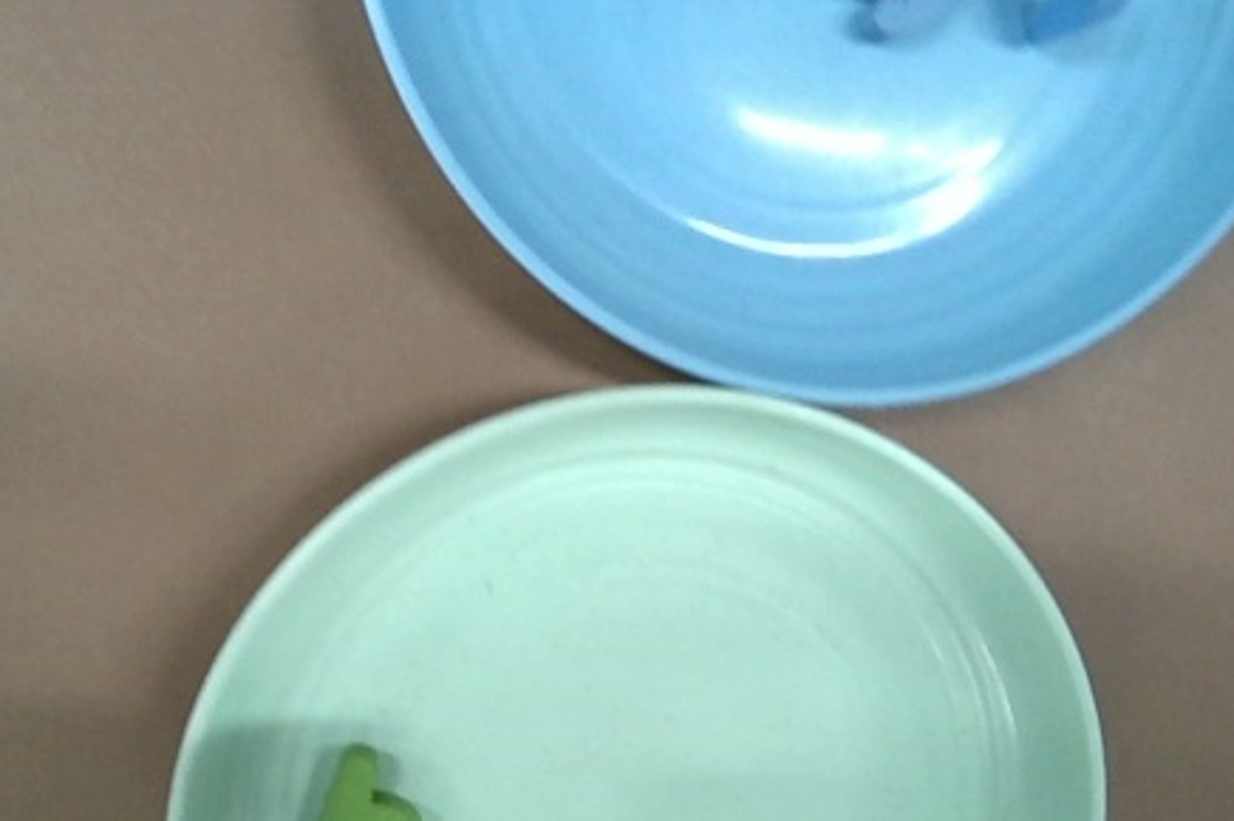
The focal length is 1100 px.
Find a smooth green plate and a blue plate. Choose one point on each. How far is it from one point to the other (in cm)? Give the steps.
Smooth green plate: pixel (694, 632), depth ~ 24.2 cm
Blue plate: pixel (802, 208), depth ~ 22.9 cm
Gap in the image plane ~ 9.2 cm
Depth gap = 24.2 - 22.9 = 1.3 cm
Total distance = sqrt(gap in the image plane**2 + depth gap**2) = sqrt(9.2**2 + 1.3**2) = 9.3 cm
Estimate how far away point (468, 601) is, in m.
0.235
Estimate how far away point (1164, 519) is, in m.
0.255
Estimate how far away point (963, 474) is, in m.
0.248
